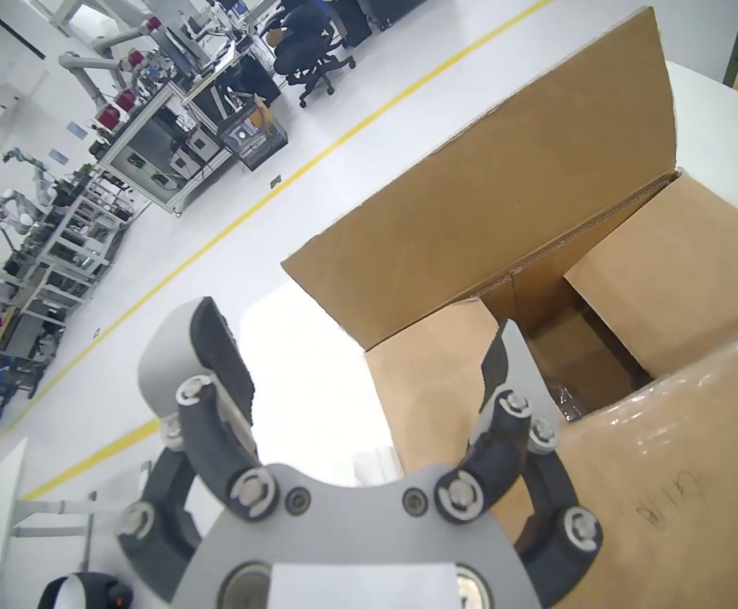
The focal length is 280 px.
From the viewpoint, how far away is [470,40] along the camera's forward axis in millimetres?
1830

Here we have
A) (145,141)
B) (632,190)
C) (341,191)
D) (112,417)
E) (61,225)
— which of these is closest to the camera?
(632,190)

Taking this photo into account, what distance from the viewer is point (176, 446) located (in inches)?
3.05

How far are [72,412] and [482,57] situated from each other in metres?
4.43

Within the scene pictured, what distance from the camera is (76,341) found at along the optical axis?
315.1cm

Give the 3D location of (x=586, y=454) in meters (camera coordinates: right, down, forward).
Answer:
(0.137, 0.089, 0.158)

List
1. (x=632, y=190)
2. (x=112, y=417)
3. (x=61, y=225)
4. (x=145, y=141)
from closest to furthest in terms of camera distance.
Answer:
(x=632, y=190), (x=112, y=417), (x=145, y=141), (x=61, y=225)

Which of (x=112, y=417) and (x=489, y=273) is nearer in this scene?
(x=489, y=273)

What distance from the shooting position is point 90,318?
3.23 m

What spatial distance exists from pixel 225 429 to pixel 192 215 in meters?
3.44

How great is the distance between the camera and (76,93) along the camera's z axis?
372.0 centimetres

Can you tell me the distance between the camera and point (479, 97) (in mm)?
1515

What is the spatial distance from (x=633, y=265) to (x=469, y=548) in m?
0.28

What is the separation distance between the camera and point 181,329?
8.9 centimetres

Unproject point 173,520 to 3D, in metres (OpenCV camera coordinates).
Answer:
(-0.049, 0.056, 0.068)

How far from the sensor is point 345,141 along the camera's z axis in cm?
200.5

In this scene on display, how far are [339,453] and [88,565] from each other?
7.856ft

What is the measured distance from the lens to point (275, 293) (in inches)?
25.85

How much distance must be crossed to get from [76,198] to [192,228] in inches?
98.68

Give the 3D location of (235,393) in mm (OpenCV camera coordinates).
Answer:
(-45, 31, 98)

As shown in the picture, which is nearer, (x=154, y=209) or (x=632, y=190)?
(x=632, y=190)

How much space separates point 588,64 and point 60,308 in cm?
568.3

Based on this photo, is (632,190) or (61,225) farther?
(61,225)
